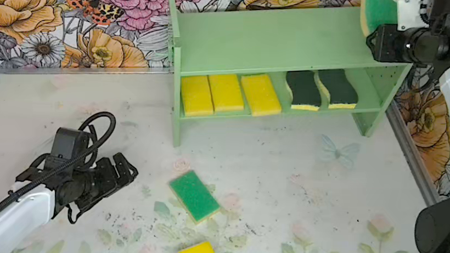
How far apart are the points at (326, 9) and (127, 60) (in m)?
0.583
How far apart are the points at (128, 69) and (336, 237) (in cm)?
73.9
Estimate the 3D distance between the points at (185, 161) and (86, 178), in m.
0.341
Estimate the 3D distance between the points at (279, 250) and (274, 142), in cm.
28.9
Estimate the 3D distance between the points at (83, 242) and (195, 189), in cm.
27.5
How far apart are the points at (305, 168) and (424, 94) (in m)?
0.388
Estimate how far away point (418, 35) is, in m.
0.677
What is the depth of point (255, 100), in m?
0.977
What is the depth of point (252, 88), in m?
1.013
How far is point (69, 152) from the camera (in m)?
0.707
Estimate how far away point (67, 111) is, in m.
1.148
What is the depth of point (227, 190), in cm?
98.4
